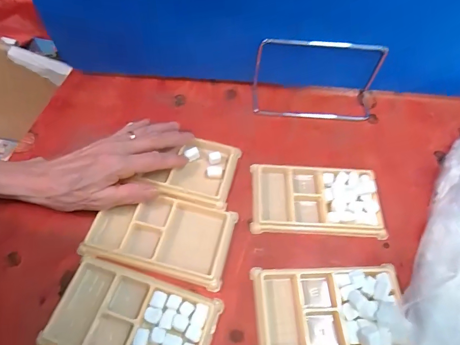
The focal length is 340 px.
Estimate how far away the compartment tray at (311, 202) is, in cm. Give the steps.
Edge pixels: (252, 200), (381, 205)
True span: about 13.7 cm
Apparent span = sqrt((381 - 252)^2 + (205 - 200)^2) = 129 px
Depth = focal length * true span / apparent span = 340 * 13.7 / 129 = 36.1 cm
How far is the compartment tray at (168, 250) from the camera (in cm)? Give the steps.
Edge pixels: (93, 221), (227, 255)
True span: about 13.6 cm
Apparent span = sqrt((227 - 93)^2 + (255 - 221)^2) = 138 px
Depth = focal length * true span / apparent span = 340 * 13.6 / 138 = 33.5 cm
